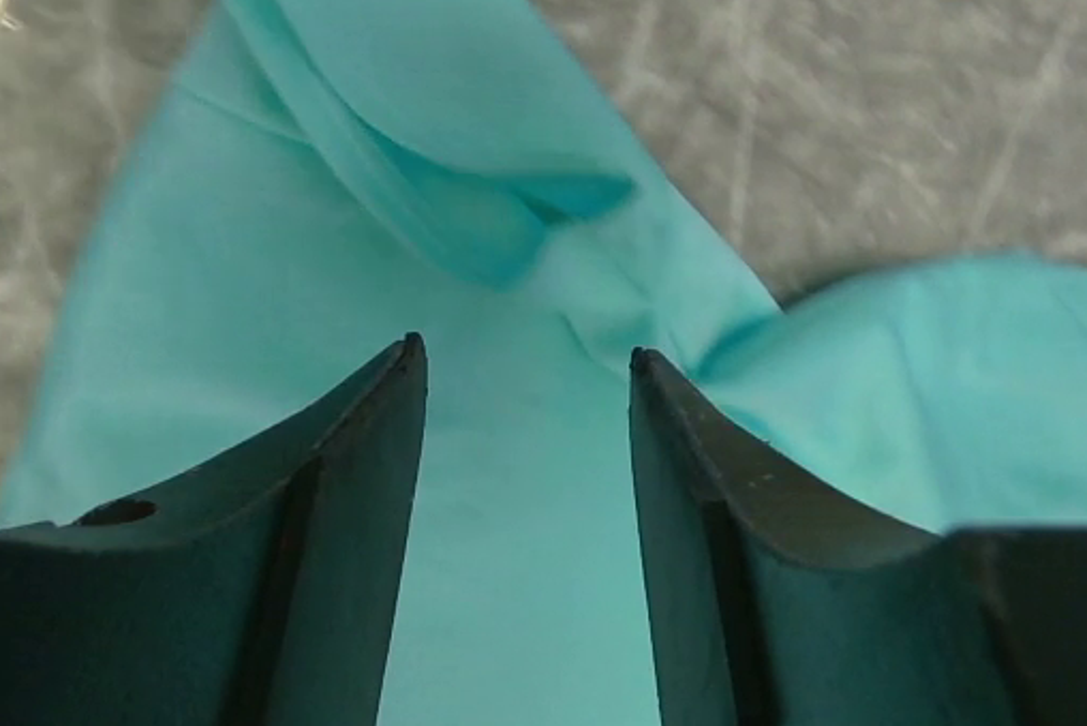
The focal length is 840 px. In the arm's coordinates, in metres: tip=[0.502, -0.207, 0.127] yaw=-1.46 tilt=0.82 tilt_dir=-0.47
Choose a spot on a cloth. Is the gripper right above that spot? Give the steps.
Cloth: pixel (379, 157)
Going straight down, the gripper lands at: (359, 256)
Offset right in the image ≈ 0.003 m
Offset up in the image ≈ 0.029 m
Image right, in the arm's axes = (cos(yaw), sin(yaw)) = (cos(-1.46), sin(-1.46)) = (0.111, -0.994)
Image up, in the arm's axes = (-sin(yaw), cos(yaw)) = (0.994, 0.111)
Move = offset right * image right + offset up * image up = 0.003 * (0.111, -0.994) + 0.029 * (0.994, 0.111) = (0.029, 0.000) m
New position = tip + move = (0.502, -0.207) + (0.029, 0.000) = (0.531, -0.207) m
Length of the move = sqrt(0.029^2 + 0.000^2) = 0.029 m
Lined up (within 0.02 m)? 0.029 >= 0.02, so no
